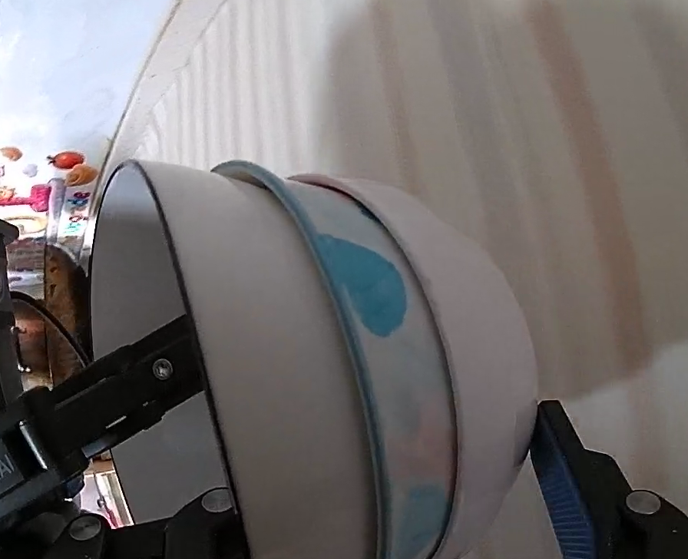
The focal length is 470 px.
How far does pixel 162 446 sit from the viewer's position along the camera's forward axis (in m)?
0.140

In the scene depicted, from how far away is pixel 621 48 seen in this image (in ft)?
0.410

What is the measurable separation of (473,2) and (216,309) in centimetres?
17.7

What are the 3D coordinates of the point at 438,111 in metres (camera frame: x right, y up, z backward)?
(0.039, 0.073, -0.193)

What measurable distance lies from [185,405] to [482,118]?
151 mm

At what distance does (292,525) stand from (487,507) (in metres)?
0.049

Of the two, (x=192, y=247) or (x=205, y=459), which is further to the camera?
(x=205, y=459)

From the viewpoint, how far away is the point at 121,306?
5.14 inches

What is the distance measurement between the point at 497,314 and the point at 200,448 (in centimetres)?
10.4

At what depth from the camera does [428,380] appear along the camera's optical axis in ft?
0.265

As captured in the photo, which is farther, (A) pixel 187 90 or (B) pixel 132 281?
(A) pixel 187 90

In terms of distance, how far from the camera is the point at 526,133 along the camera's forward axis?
15.9cm

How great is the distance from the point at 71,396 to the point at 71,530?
34mm

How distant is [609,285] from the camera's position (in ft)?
0.448

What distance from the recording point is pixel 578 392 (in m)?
0.147

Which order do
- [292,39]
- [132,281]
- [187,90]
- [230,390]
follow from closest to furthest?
1. [230,390]
2. [132,281]
3. [292,39]
4. [187,90]

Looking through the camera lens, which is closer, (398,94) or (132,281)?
(132,281)

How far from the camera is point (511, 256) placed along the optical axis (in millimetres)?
167

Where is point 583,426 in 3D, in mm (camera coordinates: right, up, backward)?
(82, -52, -145)

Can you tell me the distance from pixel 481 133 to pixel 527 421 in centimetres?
12.0

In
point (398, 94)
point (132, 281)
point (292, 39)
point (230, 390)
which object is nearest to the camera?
point (230, 390)

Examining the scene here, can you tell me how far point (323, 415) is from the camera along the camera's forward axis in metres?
0.071

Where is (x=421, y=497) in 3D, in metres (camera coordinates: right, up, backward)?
(0.013, -0.039, -0.079)
